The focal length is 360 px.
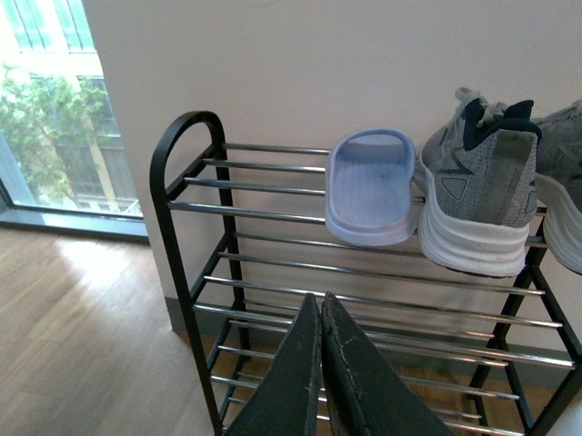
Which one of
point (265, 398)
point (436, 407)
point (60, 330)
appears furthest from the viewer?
point (60, 330)

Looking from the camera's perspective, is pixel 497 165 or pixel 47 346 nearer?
pixel 497 165

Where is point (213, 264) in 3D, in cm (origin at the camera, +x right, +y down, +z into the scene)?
(-12.1, 6.6, 56.3)

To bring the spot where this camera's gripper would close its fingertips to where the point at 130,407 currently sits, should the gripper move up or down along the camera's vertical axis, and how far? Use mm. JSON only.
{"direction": "down", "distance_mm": 365}

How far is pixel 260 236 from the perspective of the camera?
0.622 meters

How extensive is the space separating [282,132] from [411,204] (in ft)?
0.857

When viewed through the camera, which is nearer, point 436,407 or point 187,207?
point 187,207

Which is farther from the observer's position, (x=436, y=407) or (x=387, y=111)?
(x=436, y=407)

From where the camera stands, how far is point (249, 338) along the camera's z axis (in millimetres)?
836

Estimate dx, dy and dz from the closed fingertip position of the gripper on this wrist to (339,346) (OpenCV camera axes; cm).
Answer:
(0.2, 0.4, -2.4)

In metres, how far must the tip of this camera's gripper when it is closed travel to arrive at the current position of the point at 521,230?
0.232

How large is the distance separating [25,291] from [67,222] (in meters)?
0.334

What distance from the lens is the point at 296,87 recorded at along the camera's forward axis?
1.637ft

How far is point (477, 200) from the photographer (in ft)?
0.847

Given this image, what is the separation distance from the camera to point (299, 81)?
1.619ft

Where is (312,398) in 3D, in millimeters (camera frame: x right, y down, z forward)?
(4, 31, 63)

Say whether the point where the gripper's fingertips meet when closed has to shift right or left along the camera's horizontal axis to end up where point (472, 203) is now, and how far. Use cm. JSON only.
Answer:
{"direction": "right", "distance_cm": 12.3}

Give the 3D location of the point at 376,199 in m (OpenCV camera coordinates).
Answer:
(0.084, -0.023, 0.362)

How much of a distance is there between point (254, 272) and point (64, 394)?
504 mm

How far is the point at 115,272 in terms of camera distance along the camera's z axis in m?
1.126

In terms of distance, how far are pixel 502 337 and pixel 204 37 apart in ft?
2.223

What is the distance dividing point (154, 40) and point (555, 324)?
65.8 cm

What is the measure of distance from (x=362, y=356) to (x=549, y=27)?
0.508 m

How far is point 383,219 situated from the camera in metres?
0.321

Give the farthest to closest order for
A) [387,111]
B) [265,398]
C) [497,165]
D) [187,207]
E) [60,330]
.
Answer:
[60,330]
[387,111]
[187,207]
[497,165]
[265,398]

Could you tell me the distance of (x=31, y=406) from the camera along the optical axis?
0.760 m

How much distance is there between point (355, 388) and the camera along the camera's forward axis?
6.5 centimetres
